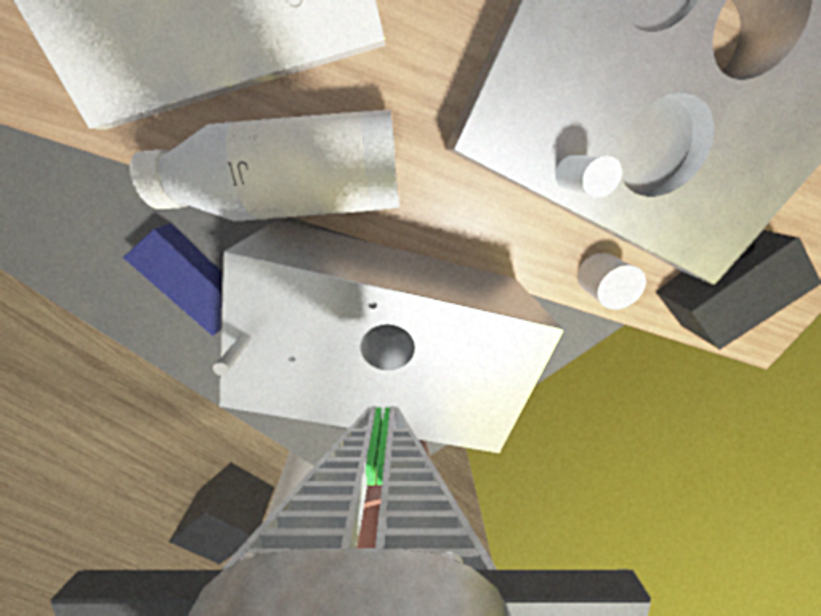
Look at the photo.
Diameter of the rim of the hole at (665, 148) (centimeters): 5.0 centimeters
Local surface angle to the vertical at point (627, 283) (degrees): 90 deg
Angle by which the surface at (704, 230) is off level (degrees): 0 deg
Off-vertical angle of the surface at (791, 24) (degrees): 0 deg
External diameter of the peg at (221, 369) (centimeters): 0.7 centimeters
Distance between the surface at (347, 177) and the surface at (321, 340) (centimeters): 8.4 centimeters
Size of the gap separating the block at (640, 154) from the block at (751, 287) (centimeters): 0.8 centimeters
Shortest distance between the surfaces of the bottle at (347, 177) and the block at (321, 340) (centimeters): 0.5 centimeters
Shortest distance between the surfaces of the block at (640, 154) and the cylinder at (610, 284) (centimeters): 1.2 centimeters
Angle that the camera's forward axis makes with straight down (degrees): 26 deg
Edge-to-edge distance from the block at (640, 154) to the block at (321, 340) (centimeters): 5.5 centimeters
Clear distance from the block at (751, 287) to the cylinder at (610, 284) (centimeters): 3.6 centimeters
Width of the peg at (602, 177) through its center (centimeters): 1.7 centimeters
